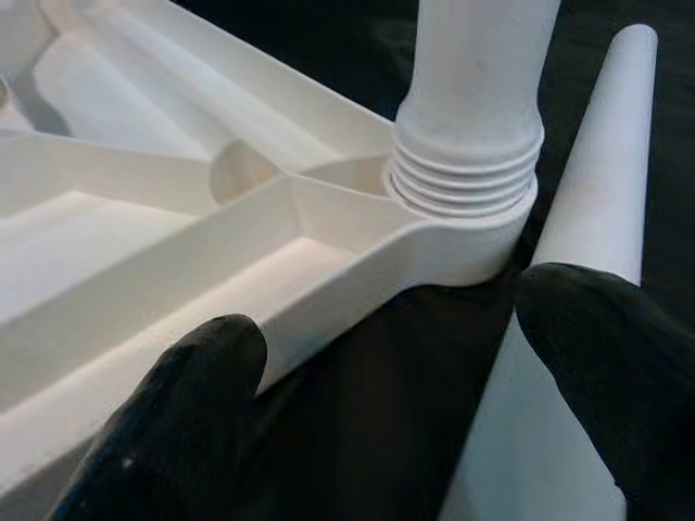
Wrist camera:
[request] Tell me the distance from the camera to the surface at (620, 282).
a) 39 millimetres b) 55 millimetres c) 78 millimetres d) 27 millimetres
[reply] c) 78 millimetres
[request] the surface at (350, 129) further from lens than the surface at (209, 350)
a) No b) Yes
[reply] b) Yes
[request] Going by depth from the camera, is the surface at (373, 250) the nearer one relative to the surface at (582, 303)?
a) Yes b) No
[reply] b) No
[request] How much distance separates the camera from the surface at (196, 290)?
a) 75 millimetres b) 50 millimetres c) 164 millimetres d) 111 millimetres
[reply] c) 164 millimetres
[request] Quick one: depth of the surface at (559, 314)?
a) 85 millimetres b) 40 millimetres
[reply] a) 85 millimetres
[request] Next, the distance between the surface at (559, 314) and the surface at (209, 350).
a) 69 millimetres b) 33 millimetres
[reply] a) 69 millimetres
